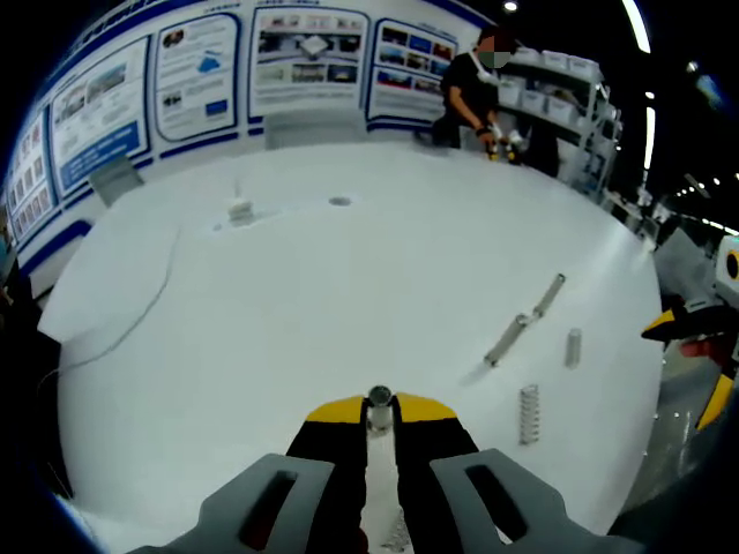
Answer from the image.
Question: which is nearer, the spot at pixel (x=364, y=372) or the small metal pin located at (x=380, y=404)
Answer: Going with the small metal pin located at (x=380, y=404).

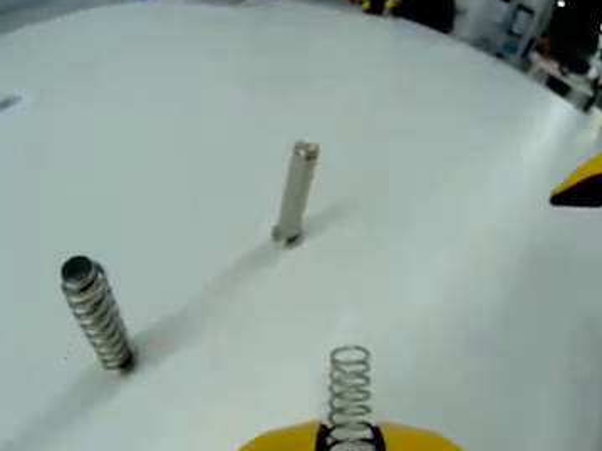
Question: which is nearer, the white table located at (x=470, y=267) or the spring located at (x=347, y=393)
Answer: Going with the spring.

